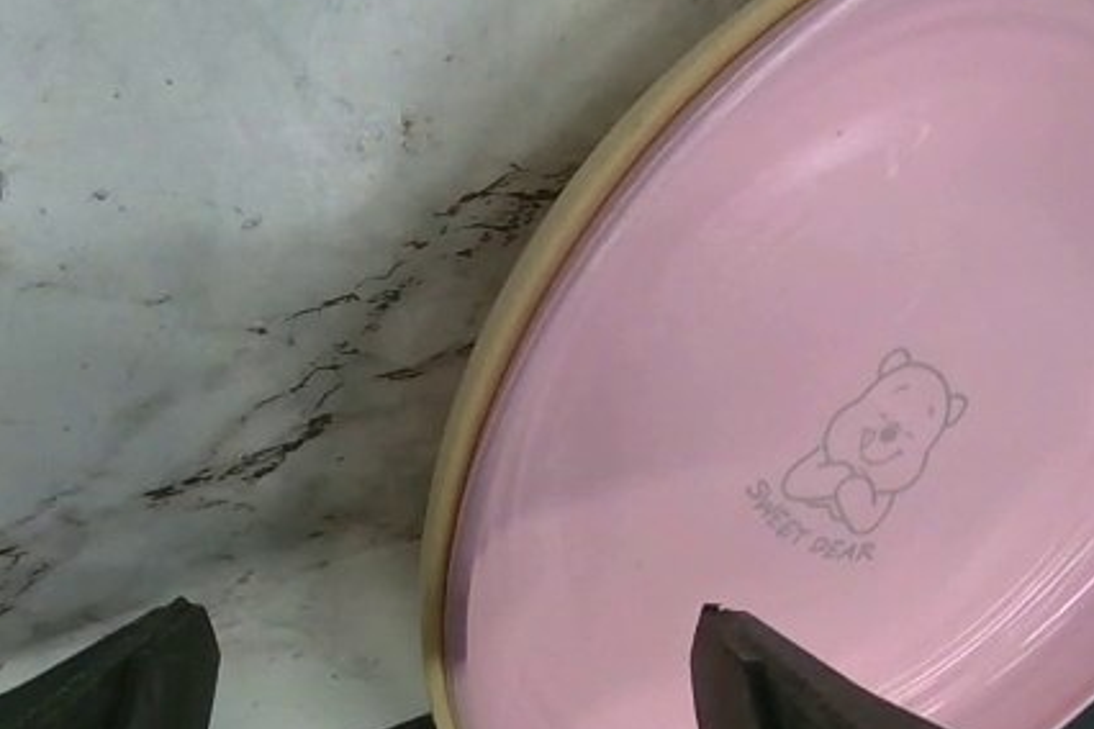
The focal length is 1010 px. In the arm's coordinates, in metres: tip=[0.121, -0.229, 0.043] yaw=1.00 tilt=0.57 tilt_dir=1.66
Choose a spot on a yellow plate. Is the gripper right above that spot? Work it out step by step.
Yellow plate: pixel (689, 75)
Where the gripper would land: (441, 619)
Gap right in the picture ≈ 0.034 m
Gap up in the picture ≈ 0.074 m
Picture right, in the arm's axes = (cos(yaw), sin(yaw)) = (cos(1.00), sin(1.00)) = (0.540, 0.841)
Picture up, in the arm's axes = (-sin(yaw), cos(yaw)) = (-0.841, 0.540)
Move = gap right × picture right + gap up × picture up = 0.034 × (0.540, 0.841) + 0.074 × (-0.841, 0.540) = (-0.044, 0.069) m
Goal = tip + move = (0.121, -0.229) + (-0.044, 0.069) = (0.077, -0.160) m
Length of the move = √((-0.044)² + 0.069²) = 0.082 m
Lined up (within 0.02 m)? 0.082 ≥ 0.02, so no
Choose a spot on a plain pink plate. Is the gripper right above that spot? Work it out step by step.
Plain pink plate: pixel (918, 365)
Where the gripper would land: (441, 619)
Gap right in the picture ≈ 0.108 m
Gap up in the picture ≈ 0.015 m
Picture right, in the arm's axes = (cos(yaw), sin(yaw)) = (cos(1.00), sin(1.00)) = (0.540, 0.841)
Picture up, in the arm's axes = (-sin(yaw), cos(yaw)) = (-0.841, 0.540)
Move = gap right × picture right + gap up × picture up = 0.108 × (0.540, 0.841) + 0.015 × (-0.841, 0.540) = (0.046, 0.099) m
Goal = tip + move = (0.121, -0.229) + (0.046, 0.099) = (0.167, -0.130) m
Length of the move = √(0.046² + 0.099²) = 0.109 m
Lined up (within 0.02 m)? 0.109 ≥ 0.02, so no
